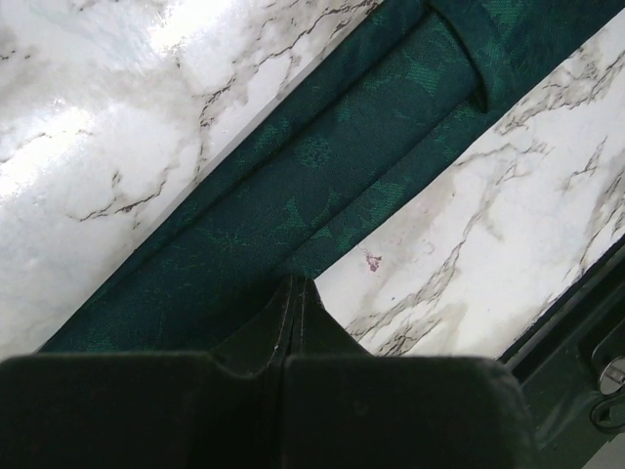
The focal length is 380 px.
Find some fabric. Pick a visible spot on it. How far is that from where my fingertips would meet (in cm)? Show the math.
Where the fingertips would meet: at (298, 287), depth ~ 14.9 cm
Fabric: at (426, 75), depth ~ 13.5 cm
Ahead = object depth - fingertip depth = 13.5 - 14.9 = -1.4 cm
Right of the fingertips ~ 4.6 cm
Down from the fingertips ~ -7.7 cm
Straight-line distance = sqrt(ahead**2 + right**2 + down**2) = sqrt((-1.4)**2 + 4.6**2 + (-7.7)**2) = 9.1 cm
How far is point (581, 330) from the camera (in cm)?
23.8
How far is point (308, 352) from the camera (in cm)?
7.9
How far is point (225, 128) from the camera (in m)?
0.13
